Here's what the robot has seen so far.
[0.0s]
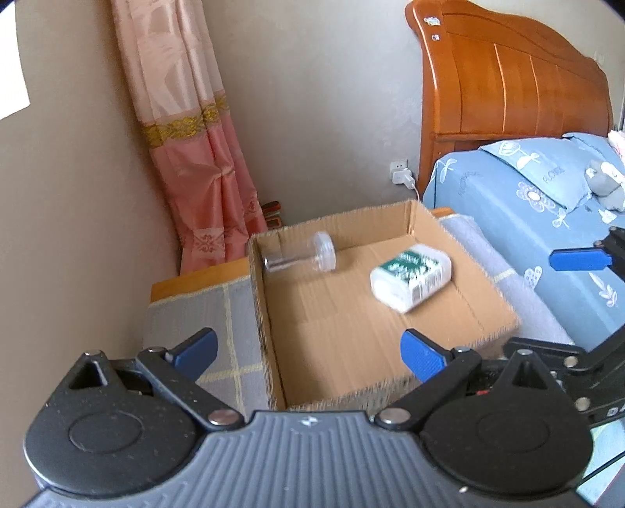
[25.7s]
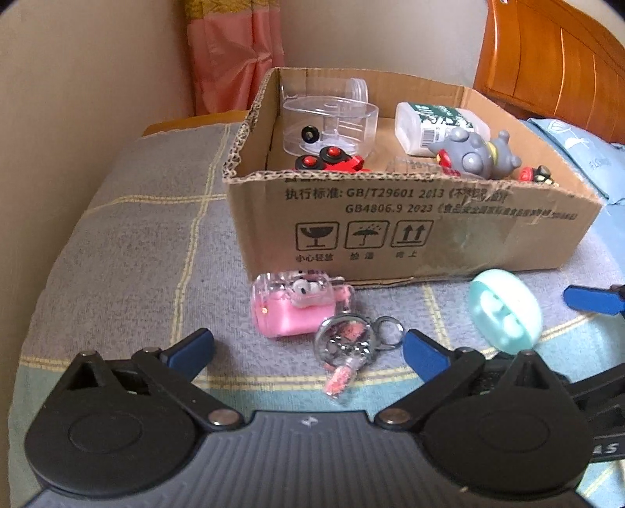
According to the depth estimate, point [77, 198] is 27 cm from the camera.
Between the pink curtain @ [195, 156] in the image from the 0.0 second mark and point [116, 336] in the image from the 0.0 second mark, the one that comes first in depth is point [116, 336] in the image from the 0.0 second mark.
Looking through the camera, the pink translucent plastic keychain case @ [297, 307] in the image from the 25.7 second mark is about 14 cm away.
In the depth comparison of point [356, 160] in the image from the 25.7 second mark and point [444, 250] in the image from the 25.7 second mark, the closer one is point [444, 250] in the image from the 25.7 second mark.
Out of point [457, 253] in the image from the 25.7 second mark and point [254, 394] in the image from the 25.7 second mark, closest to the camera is point [254, 394] in the image from the 25.7 second mark.
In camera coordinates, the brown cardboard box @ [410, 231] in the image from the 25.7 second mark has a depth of 14 cm.
